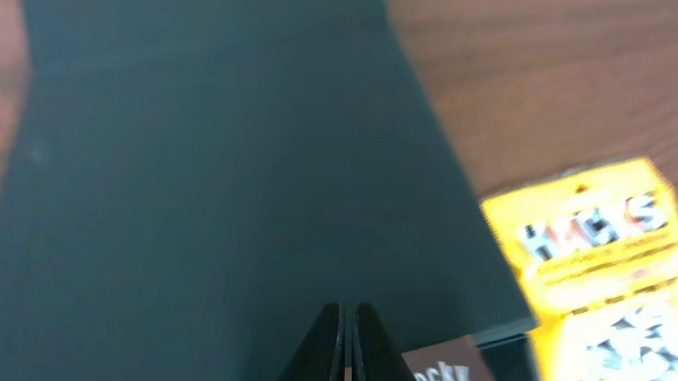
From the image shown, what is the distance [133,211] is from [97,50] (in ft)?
0.36

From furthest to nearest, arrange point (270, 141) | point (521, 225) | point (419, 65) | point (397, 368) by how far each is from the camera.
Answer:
point (419, 65) > point (521, 225) > point (270, 141) > point (397, 368)

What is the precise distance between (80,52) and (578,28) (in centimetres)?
29.8

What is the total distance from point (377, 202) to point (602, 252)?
13.5 cm

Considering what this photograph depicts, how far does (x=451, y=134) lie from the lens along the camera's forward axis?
222mm

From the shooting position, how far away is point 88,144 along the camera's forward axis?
0.18 metres

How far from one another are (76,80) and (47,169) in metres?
0.06

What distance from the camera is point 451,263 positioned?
14.3cm

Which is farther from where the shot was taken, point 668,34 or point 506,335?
point 668,34

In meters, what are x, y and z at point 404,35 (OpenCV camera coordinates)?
(0.039, -0.093, 0.226)

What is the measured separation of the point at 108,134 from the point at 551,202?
0.765ft

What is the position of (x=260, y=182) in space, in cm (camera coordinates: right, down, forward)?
(-3.3, -0.4, 16.5)

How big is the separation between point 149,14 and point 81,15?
0.04 metres

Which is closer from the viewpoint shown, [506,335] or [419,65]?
[506,335]

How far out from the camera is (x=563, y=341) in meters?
0.19

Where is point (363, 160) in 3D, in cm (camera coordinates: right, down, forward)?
(1.1, -1.4, 16.9)

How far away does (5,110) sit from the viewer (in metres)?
0.20

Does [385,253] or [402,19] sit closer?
[385,253]

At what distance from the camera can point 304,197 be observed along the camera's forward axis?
15.9 cm

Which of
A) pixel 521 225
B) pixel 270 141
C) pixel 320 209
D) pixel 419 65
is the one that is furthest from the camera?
pixel 419 65

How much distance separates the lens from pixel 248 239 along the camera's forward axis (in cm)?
15.1

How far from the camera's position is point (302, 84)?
0.20 metres

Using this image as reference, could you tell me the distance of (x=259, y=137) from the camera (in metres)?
0.18
